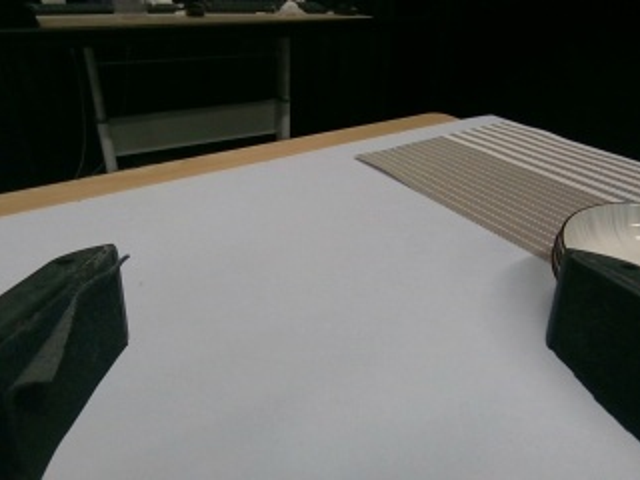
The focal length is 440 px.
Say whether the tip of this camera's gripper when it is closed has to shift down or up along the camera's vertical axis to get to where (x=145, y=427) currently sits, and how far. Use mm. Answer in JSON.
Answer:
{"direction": "down", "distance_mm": 81}

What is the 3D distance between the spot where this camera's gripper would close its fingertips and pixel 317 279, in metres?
0.20

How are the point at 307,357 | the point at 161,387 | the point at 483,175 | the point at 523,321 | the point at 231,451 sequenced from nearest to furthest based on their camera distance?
the point at 231,451 < the point at 161,387 < the point at 307,357 < the point at 523,321 < the point at 483,175

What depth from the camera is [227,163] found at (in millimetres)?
506

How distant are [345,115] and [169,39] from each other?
103.5 cm

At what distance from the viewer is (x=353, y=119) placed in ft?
6.61

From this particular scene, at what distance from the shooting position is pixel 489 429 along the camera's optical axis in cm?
21.6

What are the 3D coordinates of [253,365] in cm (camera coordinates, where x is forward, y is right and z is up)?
(23.9, -3.7, -6.9)

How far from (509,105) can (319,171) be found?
773mm

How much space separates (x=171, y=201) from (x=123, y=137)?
4.425 ft

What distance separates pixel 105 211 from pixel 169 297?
5.80 inches

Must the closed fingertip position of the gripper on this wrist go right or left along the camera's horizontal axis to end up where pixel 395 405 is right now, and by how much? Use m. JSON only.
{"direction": "right", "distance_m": 0.035}

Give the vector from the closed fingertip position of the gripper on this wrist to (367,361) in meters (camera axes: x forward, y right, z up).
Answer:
(0.134, 0.023, -0.061)

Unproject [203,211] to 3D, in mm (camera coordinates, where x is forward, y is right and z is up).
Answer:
(387, -106, 26)

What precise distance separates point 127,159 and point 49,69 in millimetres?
386

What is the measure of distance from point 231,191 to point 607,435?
33.8 cm

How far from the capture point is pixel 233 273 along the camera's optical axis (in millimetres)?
310

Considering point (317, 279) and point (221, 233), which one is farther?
point (221, 233)

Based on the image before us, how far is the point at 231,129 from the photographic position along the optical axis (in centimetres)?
178.8

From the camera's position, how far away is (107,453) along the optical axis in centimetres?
18.7

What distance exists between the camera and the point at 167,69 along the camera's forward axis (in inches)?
62.33

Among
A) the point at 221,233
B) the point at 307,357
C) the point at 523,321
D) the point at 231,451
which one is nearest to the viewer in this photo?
the point at 231,451

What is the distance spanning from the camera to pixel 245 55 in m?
1.62

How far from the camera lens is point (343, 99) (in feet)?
6.41

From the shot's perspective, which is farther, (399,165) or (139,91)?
(139,91)

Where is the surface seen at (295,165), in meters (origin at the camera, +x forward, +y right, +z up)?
(0.487, -0.029, 0.084)
